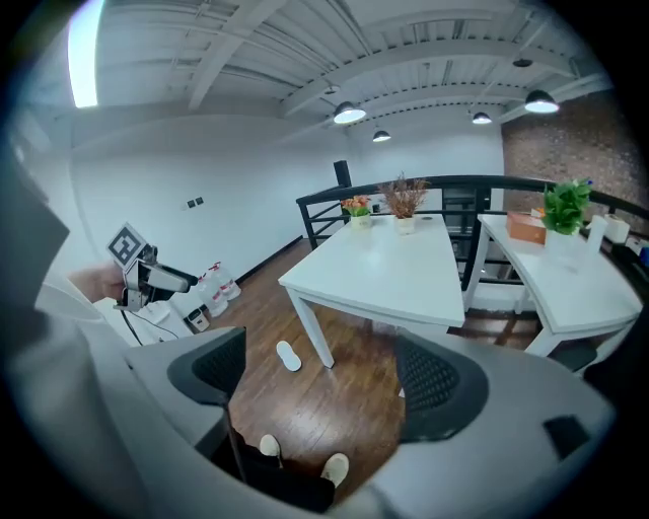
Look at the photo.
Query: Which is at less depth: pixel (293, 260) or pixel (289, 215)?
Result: Between pixel (293, 260) and pixel (289, 215), the one more in the foreground is pixel (293, 260).
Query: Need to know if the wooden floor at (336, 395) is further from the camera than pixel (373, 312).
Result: Yes
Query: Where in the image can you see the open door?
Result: This photo doesn't show any open door.
